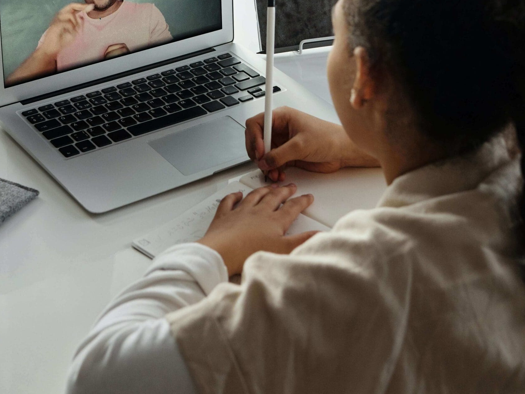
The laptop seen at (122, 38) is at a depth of 4.5 feet.
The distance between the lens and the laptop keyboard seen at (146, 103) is 4.5 feet.
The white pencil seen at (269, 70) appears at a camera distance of 4.2 feet.
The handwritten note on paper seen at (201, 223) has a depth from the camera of 3.9 feet.
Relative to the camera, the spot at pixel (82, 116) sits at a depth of 4.4 feet.
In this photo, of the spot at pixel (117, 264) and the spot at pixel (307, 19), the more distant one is the spot at pixel (307, 19).
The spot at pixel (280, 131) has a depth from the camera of 4.3 feet.
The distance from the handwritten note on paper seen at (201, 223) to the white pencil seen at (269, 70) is 0.6 feet.
